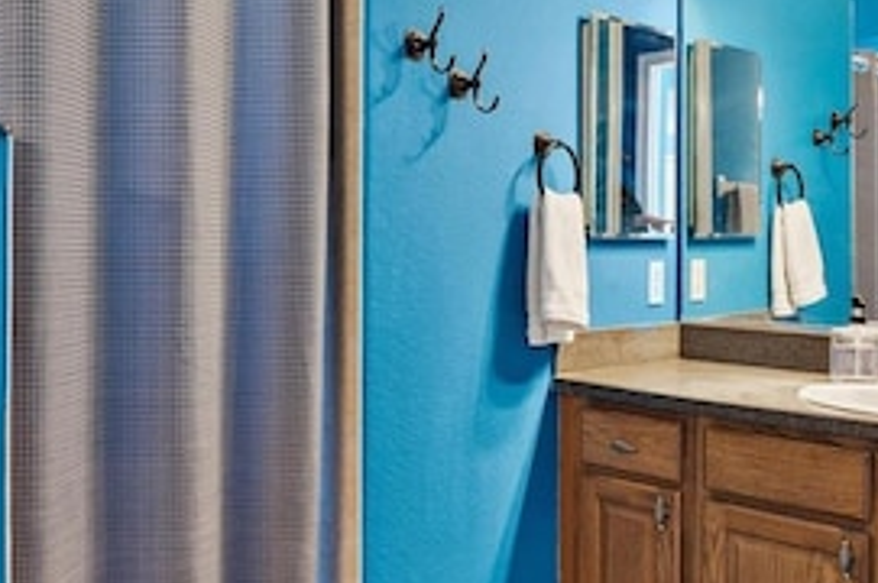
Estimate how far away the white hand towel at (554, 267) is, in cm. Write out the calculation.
Edges: (556, 189), (556, 345)
Real size ≈ 35.4 cm
Size in pixels = 345 - 189 = 156 px
Focal length ≈ 1010 px
Depth = focal length * real size / size in pixels = 1010 * 35.4 / 156 = 229.2 cm
